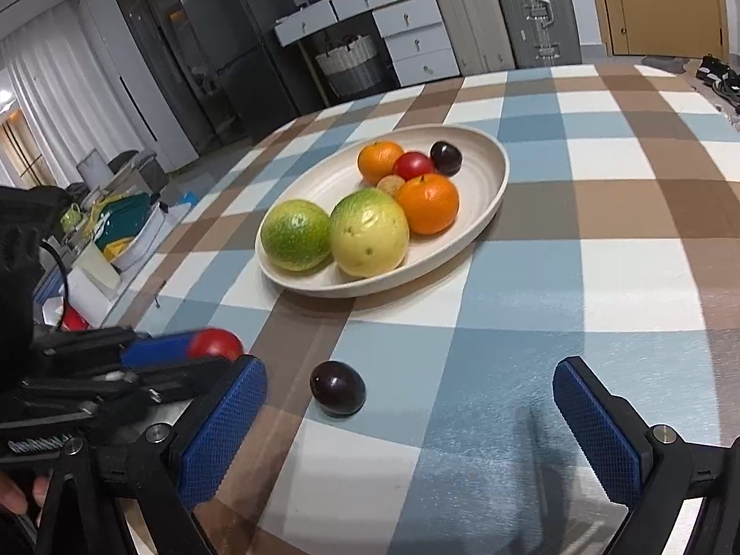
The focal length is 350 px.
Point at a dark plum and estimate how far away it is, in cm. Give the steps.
Position in the image: (445, 156)
Endpoints: (429, 150), (461, 166)
Apparent span = sqrt((461 - 429)**2 + (166 - 150)**2) = 36 px
Actual span ~ 2.7 cm
Depth = focal length * actual span / apparent span = 350 * 2.7 / 36 = 26.3 cm
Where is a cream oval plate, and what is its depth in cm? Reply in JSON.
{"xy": [480, 182], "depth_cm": 25.3}
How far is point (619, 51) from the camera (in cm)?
159.6
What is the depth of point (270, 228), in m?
0.218
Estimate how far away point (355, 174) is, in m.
0.320
